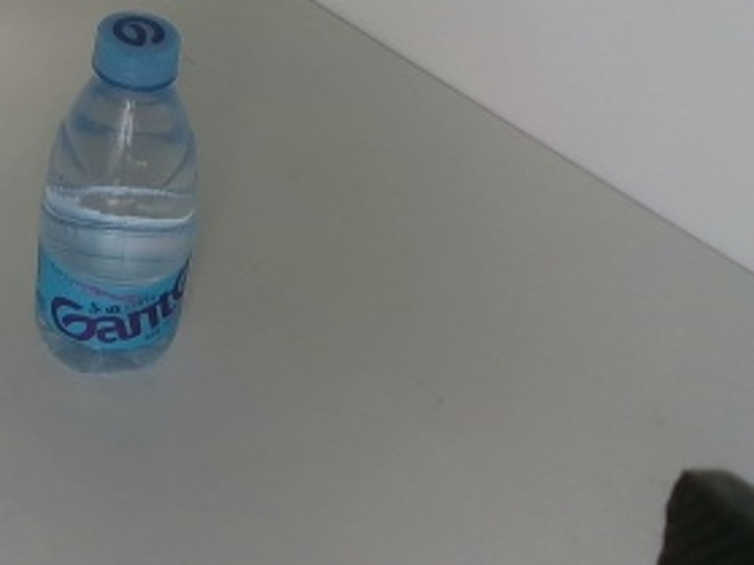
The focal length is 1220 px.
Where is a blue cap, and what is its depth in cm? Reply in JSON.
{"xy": [136, 60], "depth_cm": 44.1}
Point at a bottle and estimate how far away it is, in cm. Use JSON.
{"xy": [122, 166], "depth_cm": 45.9}
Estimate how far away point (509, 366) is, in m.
0.600
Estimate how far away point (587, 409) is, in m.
0.587
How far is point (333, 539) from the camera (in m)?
0.511
